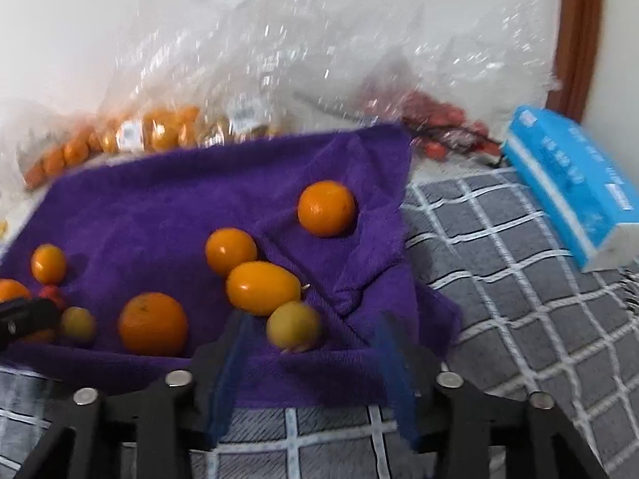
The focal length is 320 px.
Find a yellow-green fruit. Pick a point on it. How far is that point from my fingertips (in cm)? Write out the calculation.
Where the fingertips would meet: at (316, 324), depth ≈ 12.9 cm
Yellow-green fruit: at (294, 326), depth ≈ 15.6 cm
Ahead = object depth − fingertip depth = 15.6 − 12.9 = 2.7 cm
Right of the fingertips ≈ -1.1 cm
Down from the fingertips ≈ 0.8 cm
Distance = √(ahead² + right² + down²) = √(2.7² + (-1.1)² + 0.8²) = 3.0 cm
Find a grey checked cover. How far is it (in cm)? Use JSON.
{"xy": [544, 298], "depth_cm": 16.6}
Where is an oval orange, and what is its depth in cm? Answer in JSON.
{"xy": [262, 288], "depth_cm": 17.1}
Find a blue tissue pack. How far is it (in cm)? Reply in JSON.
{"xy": [575, 189], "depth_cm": 18.1}
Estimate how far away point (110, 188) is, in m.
0.277
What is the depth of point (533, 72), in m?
0.291
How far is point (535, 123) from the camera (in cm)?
22.0
